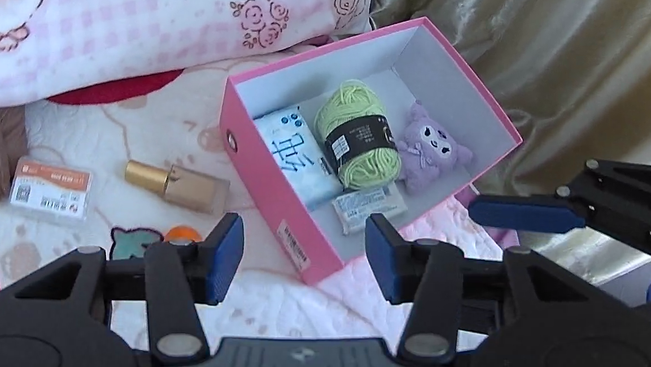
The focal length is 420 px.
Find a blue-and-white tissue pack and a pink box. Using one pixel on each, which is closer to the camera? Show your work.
Blue-and-white tissue pack: at (296, 155), depth ~ 47.6 cm
Pink box: at (279, 197), depth ~ 38.6 cm
Comparison: 38.6 < 47.6
Closer to the camera: pink box
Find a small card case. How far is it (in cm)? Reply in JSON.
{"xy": [51, 191], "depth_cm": 36.3}
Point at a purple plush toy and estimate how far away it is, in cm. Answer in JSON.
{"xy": [432, 143], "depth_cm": 51.3}
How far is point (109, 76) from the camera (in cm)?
43.3
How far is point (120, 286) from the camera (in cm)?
8.7
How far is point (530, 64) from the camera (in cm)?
70.3
